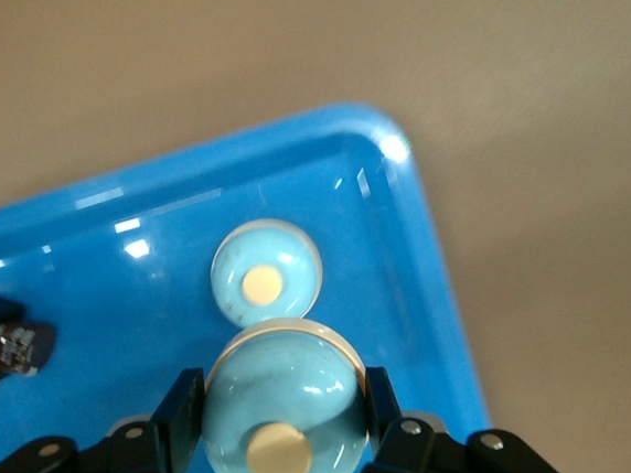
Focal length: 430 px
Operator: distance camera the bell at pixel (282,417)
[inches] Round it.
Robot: roughly 5 inches
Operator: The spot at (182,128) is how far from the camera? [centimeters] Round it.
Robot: roughly 26 centimeters
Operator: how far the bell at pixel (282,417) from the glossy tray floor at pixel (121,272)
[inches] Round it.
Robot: roughly 7 inches
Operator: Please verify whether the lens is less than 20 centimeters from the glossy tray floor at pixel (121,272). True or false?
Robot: false
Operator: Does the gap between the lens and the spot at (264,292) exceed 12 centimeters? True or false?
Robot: true
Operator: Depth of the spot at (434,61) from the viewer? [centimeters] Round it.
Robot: roughly 26 centimeters
